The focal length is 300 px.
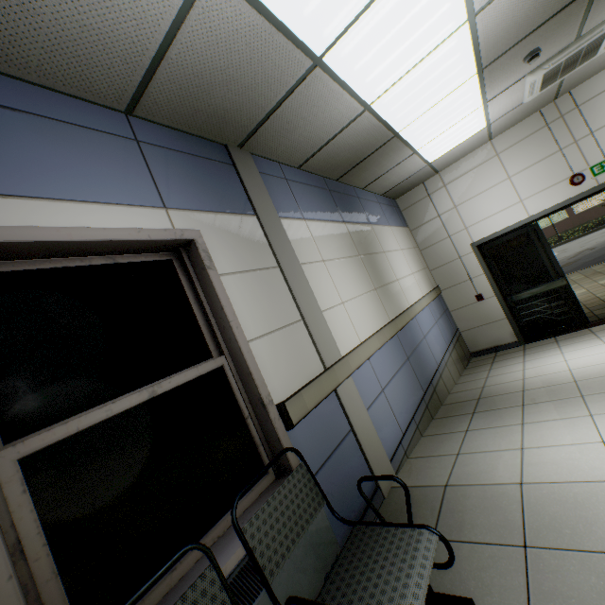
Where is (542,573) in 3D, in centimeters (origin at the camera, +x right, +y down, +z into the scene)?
(115, 130, 145)

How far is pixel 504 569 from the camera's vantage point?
1.54 m

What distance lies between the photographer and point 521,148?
5539mm

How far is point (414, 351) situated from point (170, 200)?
11.8ft

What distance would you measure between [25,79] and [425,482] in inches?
144

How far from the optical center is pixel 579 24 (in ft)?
10.8

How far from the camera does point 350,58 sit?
92.4 inches

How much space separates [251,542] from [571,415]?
2896mm

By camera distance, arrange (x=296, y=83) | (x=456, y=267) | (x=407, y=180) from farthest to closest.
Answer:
(x=456, y=267) > (x=407, y=180) > (x=296, y=83)

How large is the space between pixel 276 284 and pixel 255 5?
1.72 m

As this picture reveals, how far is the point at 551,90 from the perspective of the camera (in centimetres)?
467

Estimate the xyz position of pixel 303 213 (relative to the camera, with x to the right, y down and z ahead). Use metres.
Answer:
(0.02, -0.99, 3.35)

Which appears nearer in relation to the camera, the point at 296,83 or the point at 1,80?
the point at 1,80

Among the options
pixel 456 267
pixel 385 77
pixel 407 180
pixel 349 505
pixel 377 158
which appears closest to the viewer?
pixel 349 505

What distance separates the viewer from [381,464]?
2594 millimetres

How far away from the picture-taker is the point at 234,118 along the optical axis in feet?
7.98

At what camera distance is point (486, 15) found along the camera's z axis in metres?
2.54

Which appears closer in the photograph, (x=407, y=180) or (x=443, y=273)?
(x=407, y=180)

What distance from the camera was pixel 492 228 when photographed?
6.00 m

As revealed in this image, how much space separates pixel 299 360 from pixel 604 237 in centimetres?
2001

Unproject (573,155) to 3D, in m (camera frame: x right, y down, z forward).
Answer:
(4.64, -2.52, 5.18)

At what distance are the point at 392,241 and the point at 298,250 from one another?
10.2ft

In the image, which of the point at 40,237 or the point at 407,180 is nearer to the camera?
the point at 40,237
